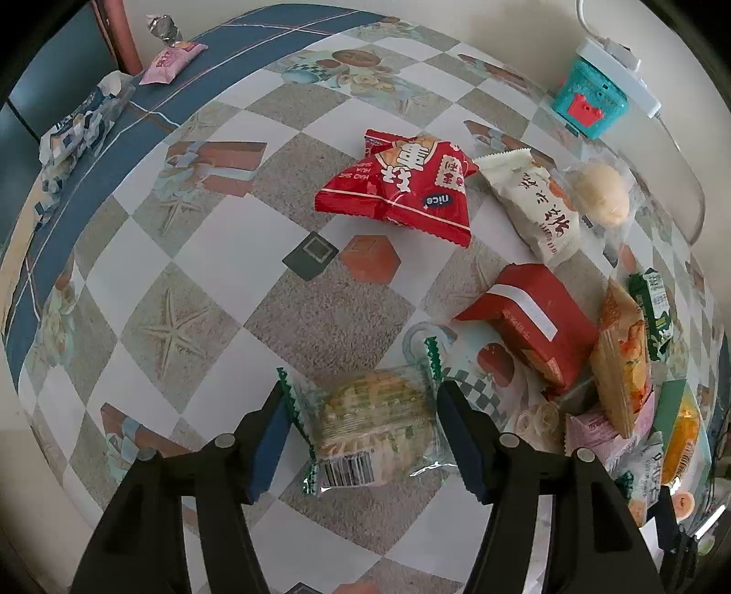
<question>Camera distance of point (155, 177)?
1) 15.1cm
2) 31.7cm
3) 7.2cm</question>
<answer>1)</answer>
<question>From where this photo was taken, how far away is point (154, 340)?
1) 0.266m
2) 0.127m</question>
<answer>2)</answer>
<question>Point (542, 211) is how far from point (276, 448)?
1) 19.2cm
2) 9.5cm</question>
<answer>1)</answer>
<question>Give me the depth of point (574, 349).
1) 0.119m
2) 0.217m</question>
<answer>1)</answer>
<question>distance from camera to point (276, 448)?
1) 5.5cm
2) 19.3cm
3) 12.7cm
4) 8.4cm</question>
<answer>4)</answer>
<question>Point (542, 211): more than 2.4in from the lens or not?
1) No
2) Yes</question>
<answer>2)</answer>
